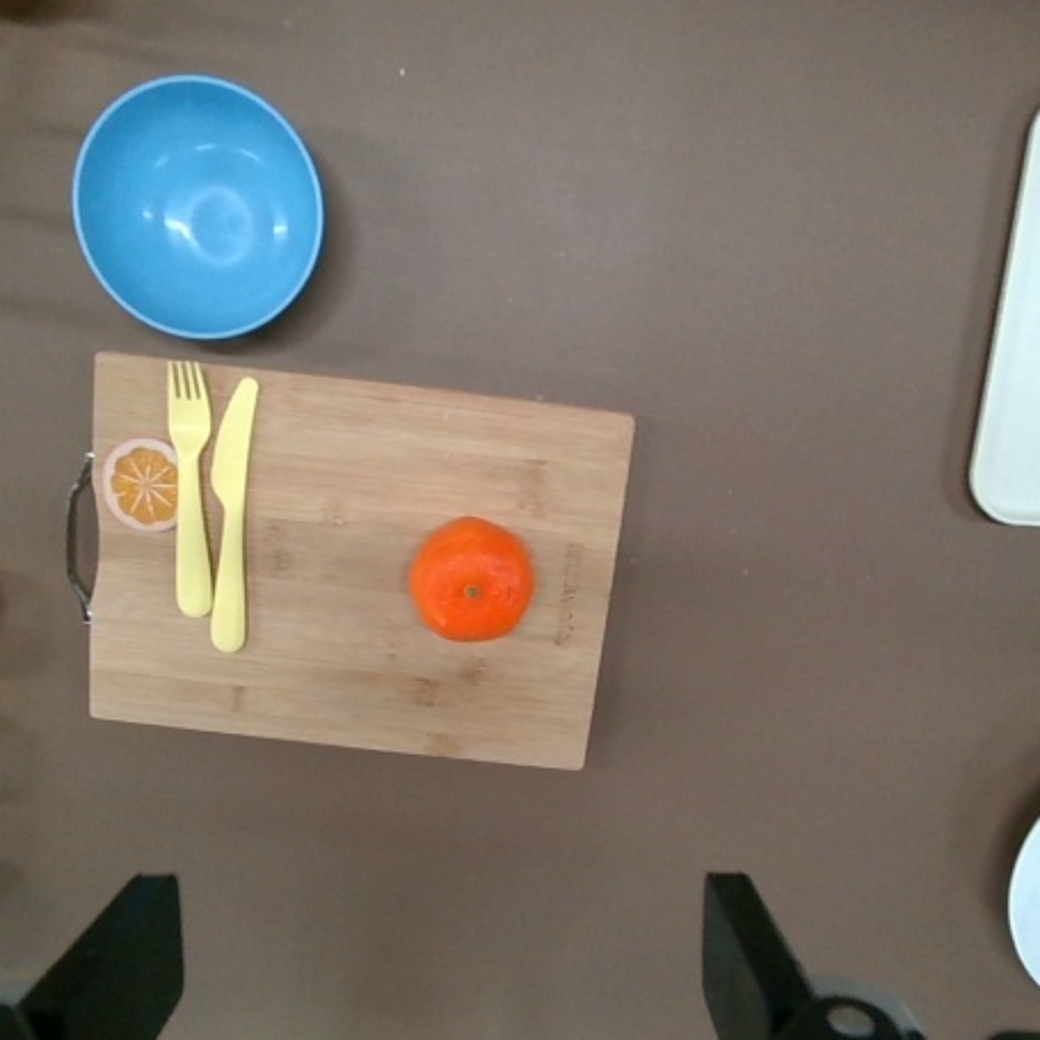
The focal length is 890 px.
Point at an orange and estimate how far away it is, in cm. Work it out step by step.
Pixel: (472, 581)
Edge pixels: (472, 517), (472, 641)
Size in pixels = 641 - 517 = 124 px
Actual size ≈ 7.2 cm
Distance = focal length * actual size / size in pixels = 890 * 7.2 / 124 = 51.7 cm
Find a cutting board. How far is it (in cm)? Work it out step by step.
Pixel: (364, 467)
Edge pixels: (98, 529), (609, 590)
Size in pixels = sqrt((609 - 98)^2 + (590 - 529)^2) = 515 px
Actual size ≈ 32.4 cm
Distance = focal length * actual size / size in pixels = 890 * 32.4 / 515 = 56.0 cm
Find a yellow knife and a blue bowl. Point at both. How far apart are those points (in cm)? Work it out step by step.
Yellow knife: at (232, 446), depth ≈ 54.0 cm
Blue bowl: at (197, 188), depth ≈ 50.7 cm
Gap across the image ≈ 14.5 cm
Depth gap = 54.0 - 50.7 = 3.3 cm
Total distance = sqrt(gap across the image^2 + depth gap^2) = sqrt(14.5^2 + 3.3^2) = 14.9 cm
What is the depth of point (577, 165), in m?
0.523
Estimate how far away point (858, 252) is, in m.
0.536
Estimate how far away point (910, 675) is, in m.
0.597
